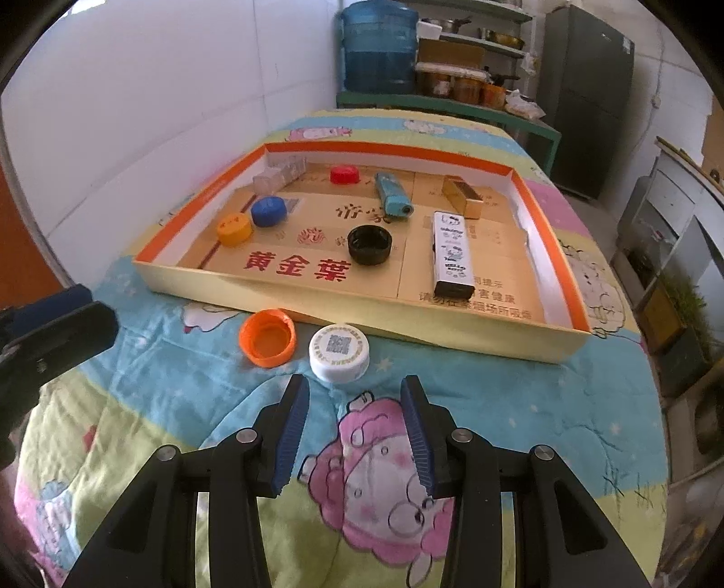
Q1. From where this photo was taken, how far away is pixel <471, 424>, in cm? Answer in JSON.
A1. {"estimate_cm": 12.1}

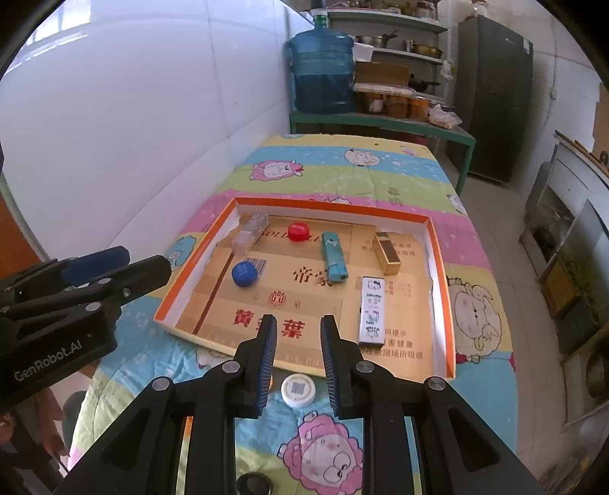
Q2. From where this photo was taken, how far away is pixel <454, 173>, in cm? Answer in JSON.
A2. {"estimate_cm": 158.0}

